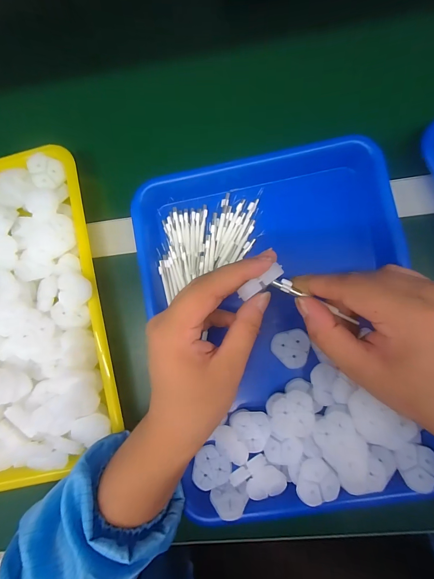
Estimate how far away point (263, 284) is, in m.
0.20
